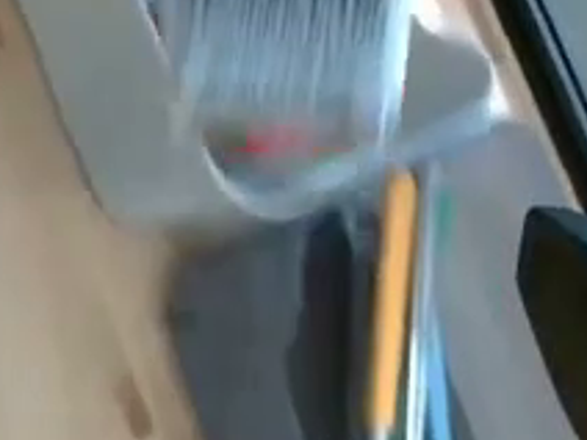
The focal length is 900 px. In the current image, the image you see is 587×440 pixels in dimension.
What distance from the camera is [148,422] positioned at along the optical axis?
1.039 ft

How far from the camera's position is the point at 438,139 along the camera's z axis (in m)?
0.316

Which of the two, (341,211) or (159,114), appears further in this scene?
(341,211)

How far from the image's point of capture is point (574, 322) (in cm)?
10.2

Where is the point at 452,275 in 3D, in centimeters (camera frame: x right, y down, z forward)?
(6.9, 2.3, 42.1)

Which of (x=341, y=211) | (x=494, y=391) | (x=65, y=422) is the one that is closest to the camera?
(x=65, y=422)

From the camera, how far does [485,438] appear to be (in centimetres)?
40.9

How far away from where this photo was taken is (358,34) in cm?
14.3

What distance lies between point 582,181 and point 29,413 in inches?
12.38

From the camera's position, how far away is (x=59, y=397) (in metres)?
0.298

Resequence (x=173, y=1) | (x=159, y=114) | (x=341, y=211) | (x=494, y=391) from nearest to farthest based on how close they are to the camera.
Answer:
1. (x=173, y=1)
2. (x=159, y=114)
3. (x=341, y=211)
4. (x=494, y=391)

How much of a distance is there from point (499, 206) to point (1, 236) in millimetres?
251

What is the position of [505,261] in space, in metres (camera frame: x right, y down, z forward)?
(0.097, 0.018, 0.445)

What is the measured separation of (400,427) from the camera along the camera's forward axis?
346 mm

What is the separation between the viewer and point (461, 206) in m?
0.434

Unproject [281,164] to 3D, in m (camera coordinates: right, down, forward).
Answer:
(-0.004, -0.017, 0.268)

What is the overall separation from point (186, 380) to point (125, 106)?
0.105 m

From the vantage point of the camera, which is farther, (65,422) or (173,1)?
(65,422)

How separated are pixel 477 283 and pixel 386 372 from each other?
0.101 metres

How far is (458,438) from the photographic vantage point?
39.7 cm

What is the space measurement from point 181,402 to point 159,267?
1.89 inches

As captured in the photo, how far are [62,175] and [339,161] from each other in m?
0.101
